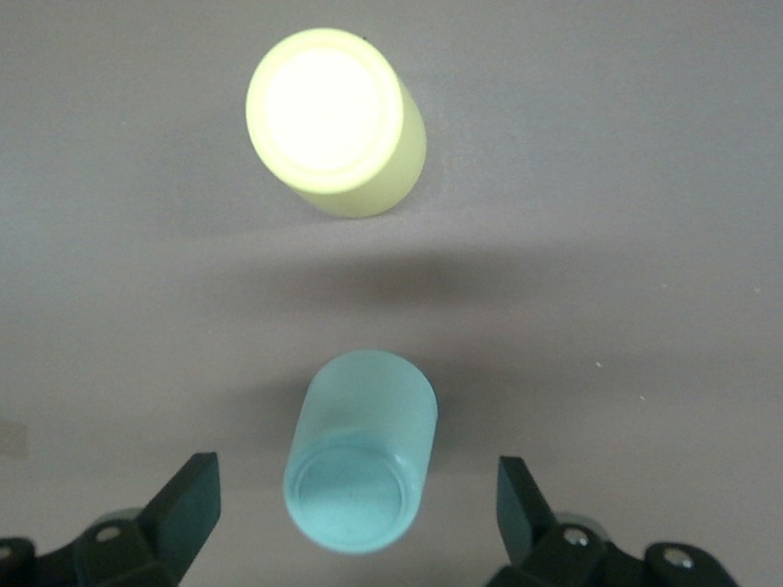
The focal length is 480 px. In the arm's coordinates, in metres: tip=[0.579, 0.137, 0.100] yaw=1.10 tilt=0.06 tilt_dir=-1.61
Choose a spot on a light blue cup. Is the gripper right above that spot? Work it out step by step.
Light blue cup: at (365, 427)
Spot straight below the gripper: (369, 439)
Error right in the image: about -0.002 m
Error up in the image: about 0.002 m
Image right, in the arm's axes = (cos(yaw), sin(yaw)) = (cos(1.10), sin(1.10)) = (0.454, 0.891)
Image up, in the arm's axes = (-sin(yaw), cos(yaw)) = (-0.891, 0.454)
Move = error right * image right + error up * image up = -0.002 * (0.454, 0.891) + 0.002 * (-0.891, 0.454) = (-0.003, -0.001) m
Goal = tip + move = (0.579, 0.137) + (-0.003, -0.001) = (0.576, 0.136) m
Distance to move = sqrt((-0.003)^2 + (-0.001)^2) = 0.003 m
Lined up (within 0.02 m)? 0.003 < 0.02, so yes
